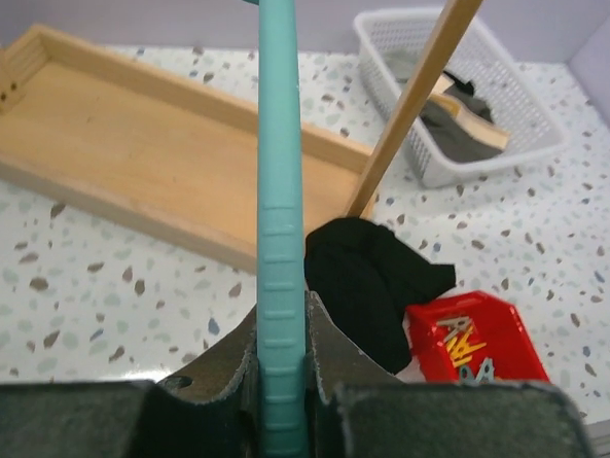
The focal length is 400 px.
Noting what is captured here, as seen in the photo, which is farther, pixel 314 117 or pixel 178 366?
pixel 314 117

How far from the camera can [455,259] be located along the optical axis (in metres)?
0.59

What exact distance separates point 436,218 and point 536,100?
27.0 centimetres

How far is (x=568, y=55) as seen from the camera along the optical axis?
0.89 m

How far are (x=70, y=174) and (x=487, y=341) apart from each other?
602 mm

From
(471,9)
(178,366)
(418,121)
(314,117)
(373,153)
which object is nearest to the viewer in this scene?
(471,9)

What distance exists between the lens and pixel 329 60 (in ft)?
2.53

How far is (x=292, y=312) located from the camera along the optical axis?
0.290 ft

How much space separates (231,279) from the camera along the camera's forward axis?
51.9cm

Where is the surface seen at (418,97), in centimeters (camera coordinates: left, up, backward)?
(-9.5, 11.1, -33.5)

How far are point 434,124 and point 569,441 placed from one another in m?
0.66

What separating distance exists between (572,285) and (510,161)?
0.733ft

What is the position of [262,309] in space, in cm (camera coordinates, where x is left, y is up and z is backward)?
(0.9, -1.8, -8.8)

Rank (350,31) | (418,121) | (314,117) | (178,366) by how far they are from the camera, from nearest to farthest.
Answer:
1. (178,366)
2. (418,121)
3. (314,117)
4. (350,31)

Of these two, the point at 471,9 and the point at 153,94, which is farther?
the point at 153,94

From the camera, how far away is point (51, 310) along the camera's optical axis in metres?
0.47

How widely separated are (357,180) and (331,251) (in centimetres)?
18.4

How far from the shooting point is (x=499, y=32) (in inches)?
31.70

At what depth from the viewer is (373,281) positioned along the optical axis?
48.6cm

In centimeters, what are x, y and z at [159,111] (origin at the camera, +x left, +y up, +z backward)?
(22.6, 18.2, -62.8)

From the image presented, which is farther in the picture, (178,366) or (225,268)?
(225,268)

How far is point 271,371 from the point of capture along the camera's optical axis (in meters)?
0.09
